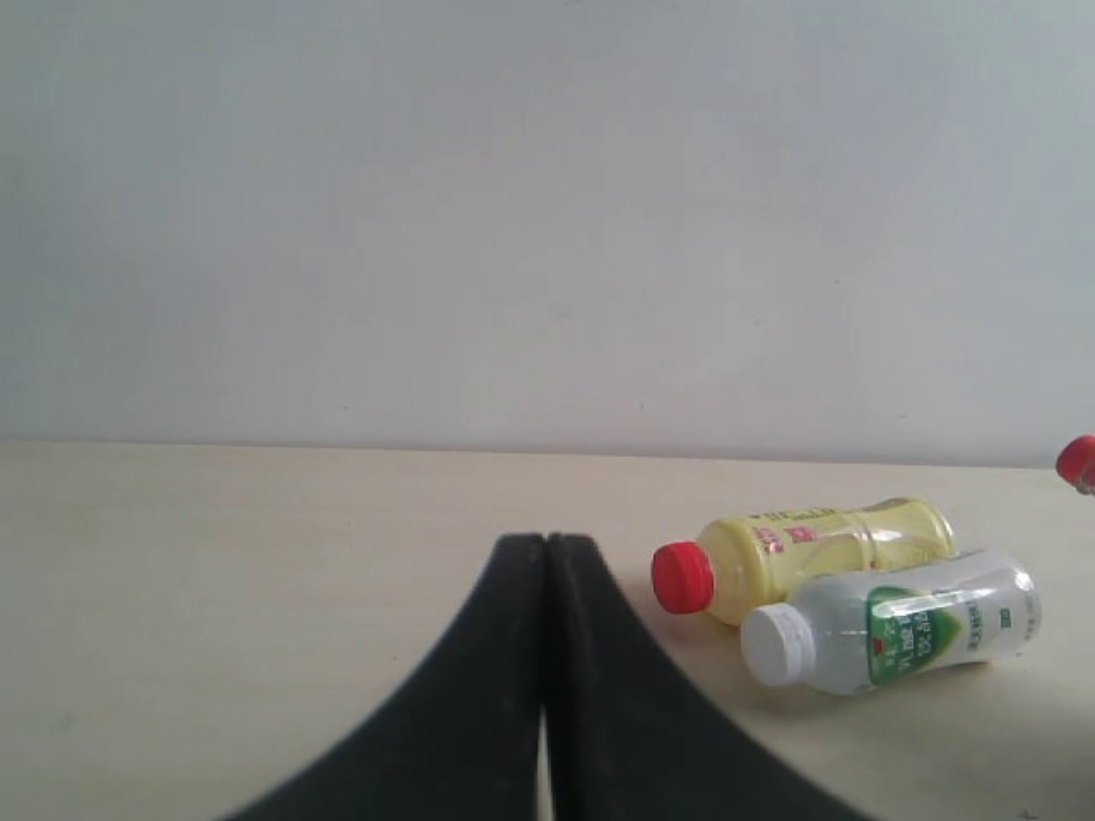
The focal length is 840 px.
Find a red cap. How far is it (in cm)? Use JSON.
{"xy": [681, 577], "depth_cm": 49.1}
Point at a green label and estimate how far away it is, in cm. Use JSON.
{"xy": [911, 625], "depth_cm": 44.7}
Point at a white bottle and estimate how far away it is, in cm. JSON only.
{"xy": [849, 633], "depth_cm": 43.6}
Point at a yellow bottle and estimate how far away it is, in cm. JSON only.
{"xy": [743, 565], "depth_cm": 48.9}
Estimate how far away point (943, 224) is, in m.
0.718
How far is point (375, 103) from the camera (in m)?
0.614
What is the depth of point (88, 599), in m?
0.482
